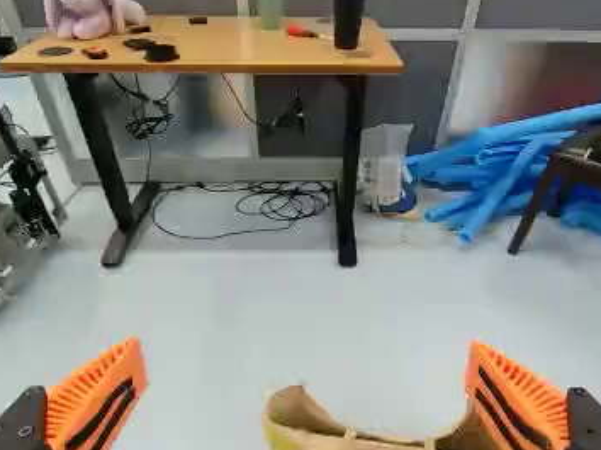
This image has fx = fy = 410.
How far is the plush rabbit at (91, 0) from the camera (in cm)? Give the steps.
Actual size ≈ 24.8 cm
Edge pixels: (44, 0), (133, 0)
Apparent size = 133 - 44 = 89 px
Depth = focal length × actual size / apparent size = 410 × 24.8 / 89 = 114.2 cm
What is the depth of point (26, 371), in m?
1.150
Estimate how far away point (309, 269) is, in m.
1.483
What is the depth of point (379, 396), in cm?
110.7
